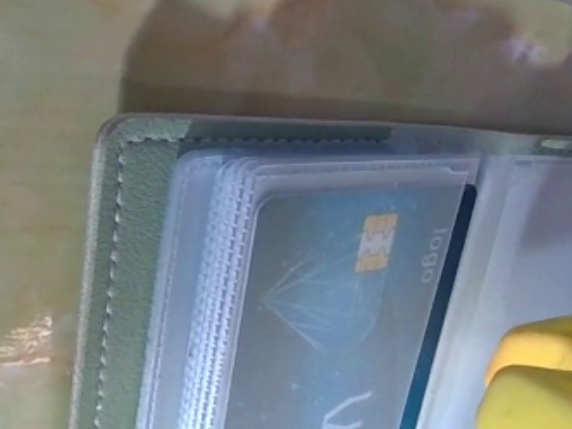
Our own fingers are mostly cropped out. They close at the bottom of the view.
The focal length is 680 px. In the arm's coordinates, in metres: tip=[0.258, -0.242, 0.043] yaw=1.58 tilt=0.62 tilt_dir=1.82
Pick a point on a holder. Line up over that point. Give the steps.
Holder: pixel (105, 316)
Spot straight below the gripper: (202, 355)
Error right in the image: about -0.012 m
Error up in the image: about 0.006 m
Image right, in the arm's axes = (cos(yaw), sin(yaw)) = (cos(1.58), sin(1.58)) = (-0.009, 1.000)
Image up, in the arm's axes = (-sin(yaw), cos(yaw)) = (-1.000, -0.009)
Move = error right * image right + error up * image up = -0.012 * (-0.009, 1.000) + 0.006 * (-1.000, -0.009) = (-0.006, -0.012) m
New position = tip + move = (0.258, -0.242) + (-0.006, -0.012) = (0.252, -0.254) m
Distance to move = sqrt((-0.006)^2 + (-0.012)^2) = 0.013 m
Already lined up (within 0.02 m)? 0.013 < 0.02, so yes
